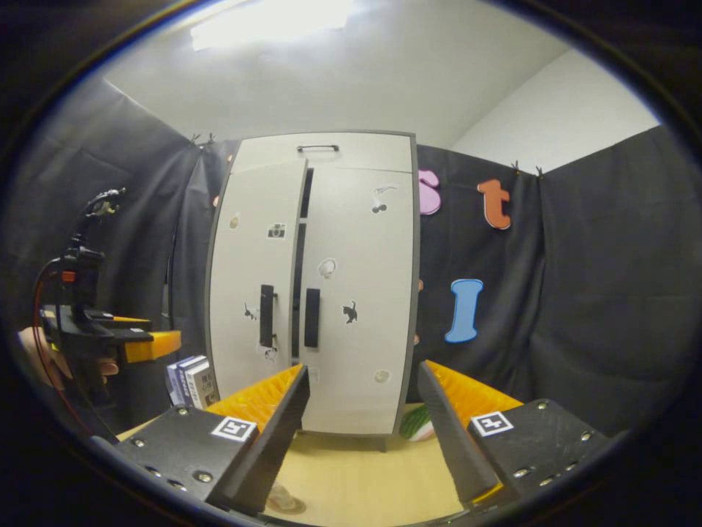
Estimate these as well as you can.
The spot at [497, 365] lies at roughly 33.9 inches from the camera.
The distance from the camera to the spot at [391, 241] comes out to 21.1 inches.
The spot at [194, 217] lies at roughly 34.4 inches from the camera.
